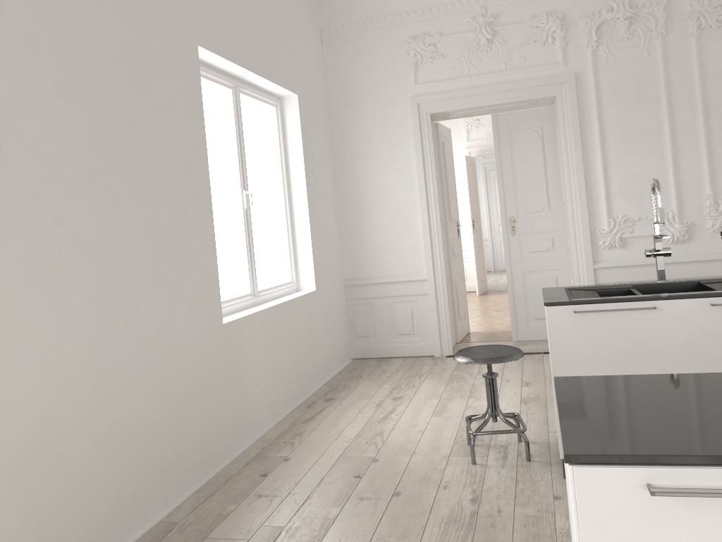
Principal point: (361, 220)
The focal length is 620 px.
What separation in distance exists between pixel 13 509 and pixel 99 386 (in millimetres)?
602

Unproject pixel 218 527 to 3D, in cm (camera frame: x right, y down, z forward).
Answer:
(-67, 145, 294)

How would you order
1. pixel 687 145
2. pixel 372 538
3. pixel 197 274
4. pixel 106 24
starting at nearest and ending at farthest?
pixel 372 538
pixel 106 24
pixel 197 274
pixel 687 145

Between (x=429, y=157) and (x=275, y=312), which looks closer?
(x=275, y=312)

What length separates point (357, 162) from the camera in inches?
253

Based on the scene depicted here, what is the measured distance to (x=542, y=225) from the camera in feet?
21.3

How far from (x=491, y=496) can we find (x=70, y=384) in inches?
78.6

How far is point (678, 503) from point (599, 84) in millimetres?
5264

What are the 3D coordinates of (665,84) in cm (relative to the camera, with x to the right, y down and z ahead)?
(274, -123, 562)

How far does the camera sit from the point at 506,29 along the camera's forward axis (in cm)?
599

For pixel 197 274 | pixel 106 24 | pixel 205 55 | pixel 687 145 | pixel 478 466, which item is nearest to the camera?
pixel 106 24

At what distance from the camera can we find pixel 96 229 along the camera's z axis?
2.87 m

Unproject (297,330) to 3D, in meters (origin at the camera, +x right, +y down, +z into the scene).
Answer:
(-0.52, 0.90, 5.10)

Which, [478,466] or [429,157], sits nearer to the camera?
[478,466]

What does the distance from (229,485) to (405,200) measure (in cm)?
351

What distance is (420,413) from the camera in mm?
4413

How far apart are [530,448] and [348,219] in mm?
3359

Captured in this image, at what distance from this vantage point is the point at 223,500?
10.6ft

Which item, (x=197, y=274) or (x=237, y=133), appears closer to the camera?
(x=197, y=274)

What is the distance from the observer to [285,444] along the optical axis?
13.2 ft

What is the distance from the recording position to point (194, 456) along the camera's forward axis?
3483 millimetres

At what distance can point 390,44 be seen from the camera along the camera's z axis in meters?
6.31

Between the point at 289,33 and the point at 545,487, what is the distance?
13.8 feet
